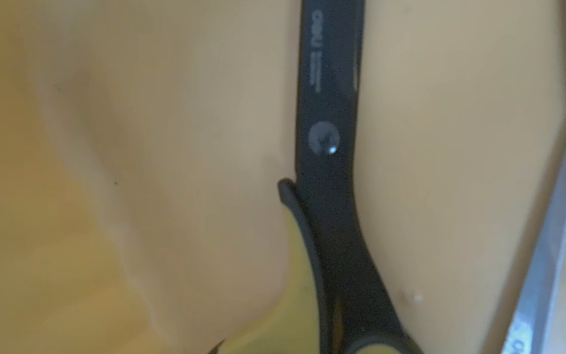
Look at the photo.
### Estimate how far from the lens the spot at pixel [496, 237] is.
About 0.073 m.

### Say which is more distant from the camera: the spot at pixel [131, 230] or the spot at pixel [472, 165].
The spot at pixel [131, 230].

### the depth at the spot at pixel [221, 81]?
About 0.096 m.

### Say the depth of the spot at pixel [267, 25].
About 0.092 m.

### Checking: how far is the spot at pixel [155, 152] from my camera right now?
About 0.104 m.

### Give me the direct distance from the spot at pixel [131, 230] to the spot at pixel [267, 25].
About 0.067 m.

